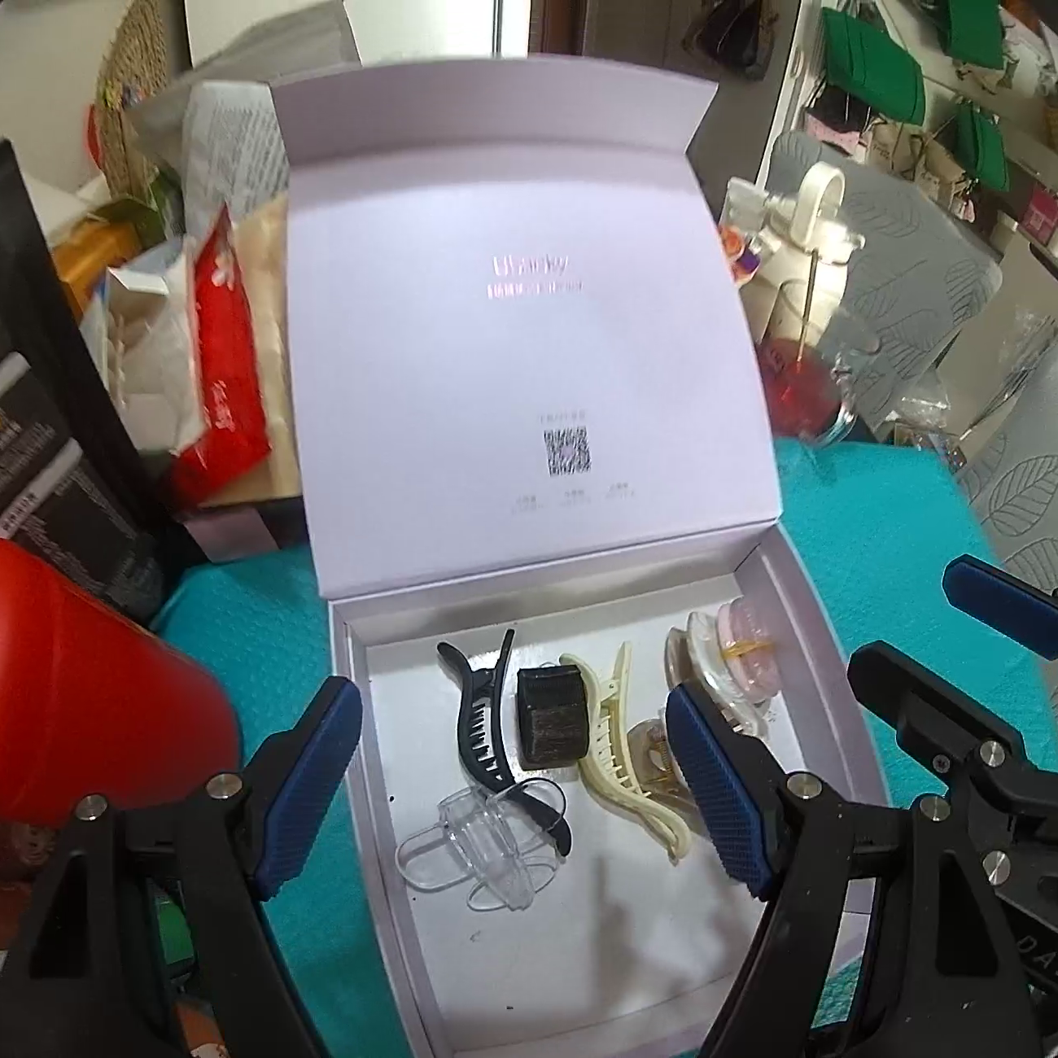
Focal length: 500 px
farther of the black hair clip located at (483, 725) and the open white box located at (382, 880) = The black hair clip
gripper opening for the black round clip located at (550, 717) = 3.0 cm
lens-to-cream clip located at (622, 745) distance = 20.0 cm
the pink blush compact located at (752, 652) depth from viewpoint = 21.5 cm
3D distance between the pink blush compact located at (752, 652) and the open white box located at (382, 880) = 19.2 cm
